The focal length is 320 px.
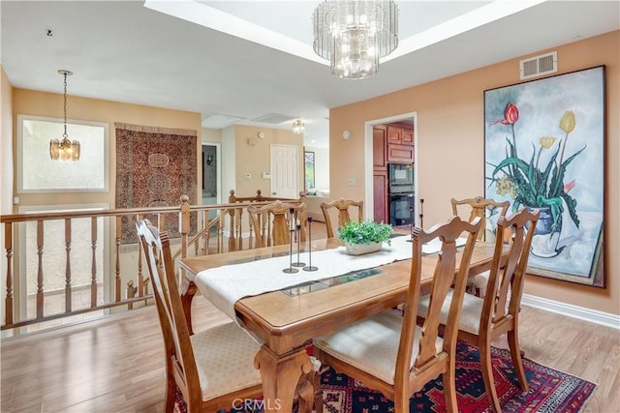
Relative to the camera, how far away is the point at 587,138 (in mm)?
2748

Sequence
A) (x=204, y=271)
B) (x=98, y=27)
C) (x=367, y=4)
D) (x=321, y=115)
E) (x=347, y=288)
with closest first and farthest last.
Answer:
(x=347, y=288), (x=204, y=271), (x=367, y=4), (x=98, y=27), (x=321, y=115)

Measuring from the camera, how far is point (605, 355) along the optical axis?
2.20 meters

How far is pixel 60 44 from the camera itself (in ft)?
9.40

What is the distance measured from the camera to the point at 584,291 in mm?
2842

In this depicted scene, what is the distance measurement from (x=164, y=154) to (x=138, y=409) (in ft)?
14.2

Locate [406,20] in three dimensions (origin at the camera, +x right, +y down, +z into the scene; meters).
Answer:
(0.87, -1.67, 2.88)

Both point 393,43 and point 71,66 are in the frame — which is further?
point 71,66

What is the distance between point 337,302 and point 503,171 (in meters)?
2.89

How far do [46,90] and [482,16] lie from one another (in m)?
5.15

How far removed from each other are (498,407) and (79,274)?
5457 mm

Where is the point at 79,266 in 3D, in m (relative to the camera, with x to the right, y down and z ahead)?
(-3.45, 0.90, 4.80)

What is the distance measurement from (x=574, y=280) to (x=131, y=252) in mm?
5652

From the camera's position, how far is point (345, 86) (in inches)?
163

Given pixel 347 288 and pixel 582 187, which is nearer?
pixel 347 288

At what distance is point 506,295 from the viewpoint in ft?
5.42

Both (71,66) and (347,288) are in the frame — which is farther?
(71,66)

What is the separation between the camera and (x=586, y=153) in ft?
9.04

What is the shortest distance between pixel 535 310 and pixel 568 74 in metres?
2.17

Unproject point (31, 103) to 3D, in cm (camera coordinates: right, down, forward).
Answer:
(-365, -136, 420)

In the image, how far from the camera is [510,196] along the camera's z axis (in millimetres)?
3256

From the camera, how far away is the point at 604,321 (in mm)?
2717

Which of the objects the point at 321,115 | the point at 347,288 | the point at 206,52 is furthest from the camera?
the point at 321,115
